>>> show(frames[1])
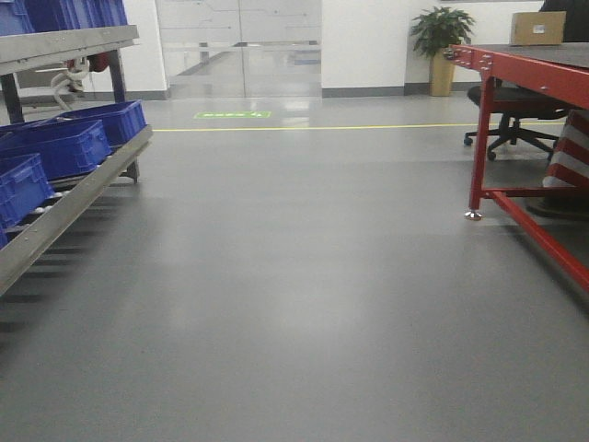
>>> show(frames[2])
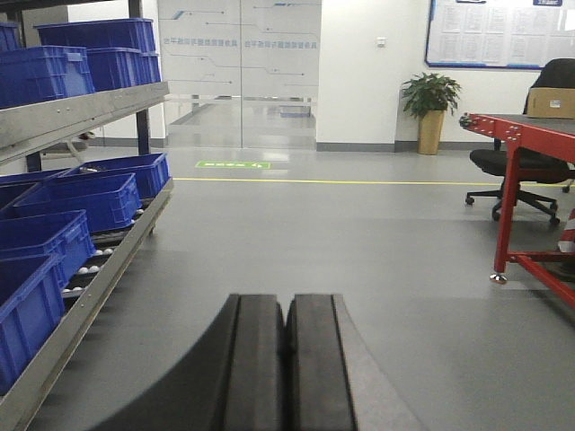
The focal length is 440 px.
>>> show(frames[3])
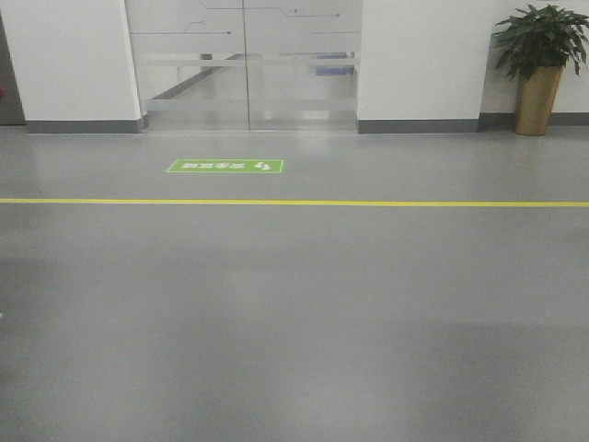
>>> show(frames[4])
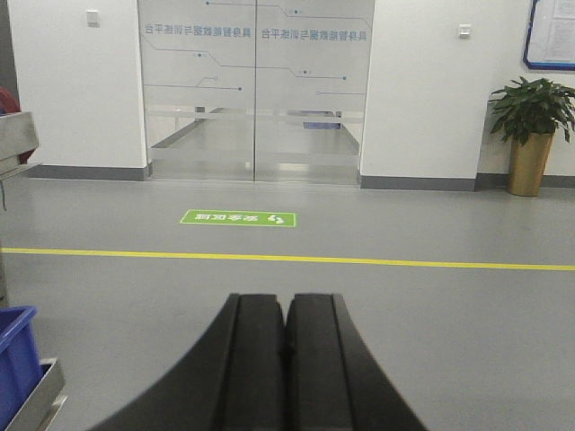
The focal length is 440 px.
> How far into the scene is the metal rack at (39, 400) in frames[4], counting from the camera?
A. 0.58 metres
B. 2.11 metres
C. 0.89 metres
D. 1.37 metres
C.
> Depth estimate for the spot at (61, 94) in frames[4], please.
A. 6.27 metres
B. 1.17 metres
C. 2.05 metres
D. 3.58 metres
D.
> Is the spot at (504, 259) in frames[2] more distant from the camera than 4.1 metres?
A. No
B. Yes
A.
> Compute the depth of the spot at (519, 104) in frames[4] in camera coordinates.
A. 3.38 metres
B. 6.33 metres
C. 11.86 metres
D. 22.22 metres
A.
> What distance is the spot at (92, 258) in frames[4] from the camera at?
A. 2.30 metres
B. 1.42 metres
A.
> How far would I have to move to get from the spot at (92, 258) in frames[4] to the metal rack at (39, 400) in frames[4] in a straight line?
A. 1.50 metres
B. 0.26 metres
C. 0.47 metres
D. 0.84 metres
A.
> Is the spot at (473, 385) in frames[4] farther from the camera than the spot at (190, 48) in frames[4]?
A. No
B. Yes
A.
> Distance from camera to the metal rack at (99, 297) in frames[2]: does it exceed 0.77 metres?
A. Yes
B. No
A.
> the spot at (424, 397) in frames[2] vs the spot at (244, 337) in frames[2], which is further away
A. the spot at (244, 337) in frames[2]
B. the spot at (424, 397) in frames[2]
B.
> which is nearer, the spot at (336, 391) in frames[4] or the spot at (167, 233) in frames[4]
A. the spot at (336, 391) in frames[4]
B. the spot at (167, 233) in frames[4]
A.
